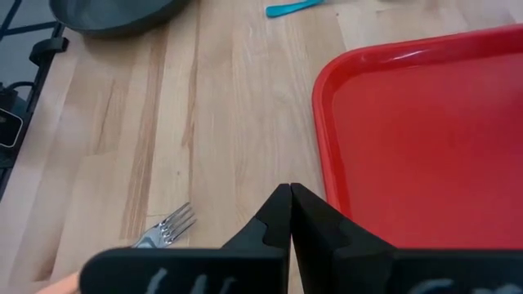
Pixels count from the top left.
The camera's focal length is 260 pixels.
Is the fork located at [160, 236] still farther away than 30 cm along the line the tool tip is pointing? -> no
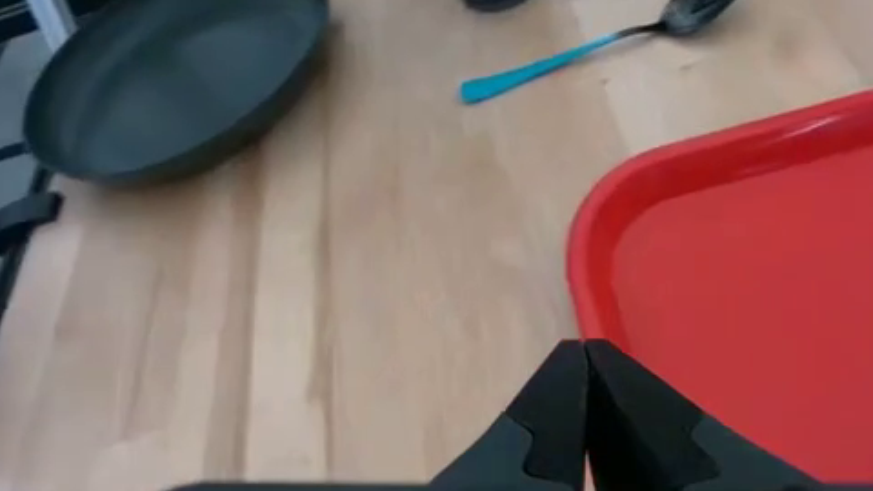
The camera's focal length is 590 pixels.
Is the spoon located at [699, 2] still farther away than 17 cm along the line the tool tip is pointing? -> yes
